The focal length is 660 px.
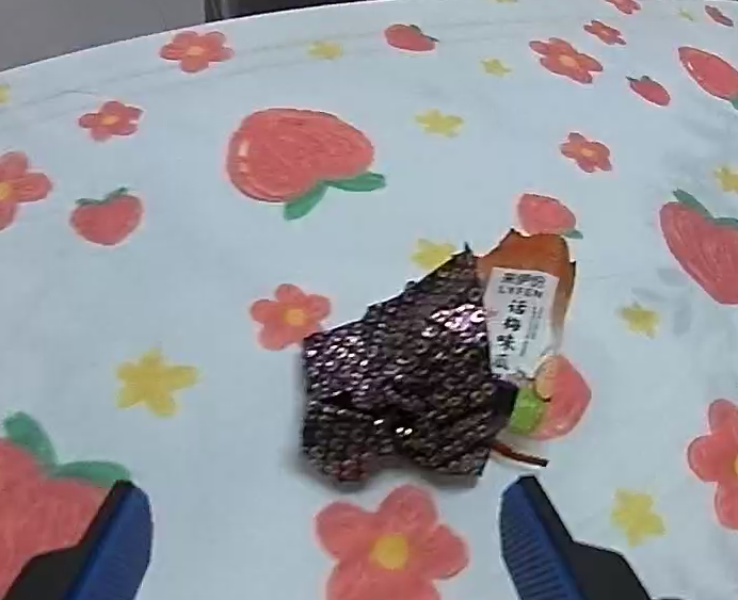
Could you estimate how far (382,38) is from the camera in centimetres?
40.7

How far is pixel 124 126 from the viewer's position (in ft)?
1.078

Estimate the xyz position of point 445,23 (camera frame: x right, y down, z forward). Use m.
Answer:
(0.055, -0.194, 0.431)

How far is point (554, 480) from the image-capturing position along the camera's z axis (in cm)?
25.1

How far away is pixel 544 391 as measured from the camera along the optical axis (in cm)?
25.1

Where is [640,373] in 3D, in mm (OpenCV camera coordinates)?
(127, 33, 287)

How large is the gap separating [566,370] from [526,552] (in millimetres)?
190

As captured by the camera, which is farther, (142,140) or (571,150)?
(571,150)

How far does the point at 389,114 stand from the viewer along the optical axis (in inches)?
14.23

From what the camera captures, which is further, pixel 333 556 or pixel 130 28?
pixel 130 28

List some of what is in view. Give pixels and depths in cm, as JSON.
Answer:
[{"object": "crumpled dark wrapper", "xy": [401, 383], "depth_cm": 21.4}, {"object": "orange snack packet", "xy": [524, 303], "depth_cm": 26.4}]

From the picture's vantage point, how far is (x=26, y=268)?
0.269 meters

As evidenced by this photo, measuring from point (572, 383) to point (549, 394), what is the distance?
0.033 m

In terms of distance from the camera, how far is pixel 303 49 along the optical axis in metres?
0.388

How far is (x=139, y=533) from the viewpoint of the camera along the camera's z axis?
0.108 meters

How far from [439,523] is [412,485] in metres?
0.018

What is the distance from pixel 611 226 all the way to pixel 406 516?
198 mm
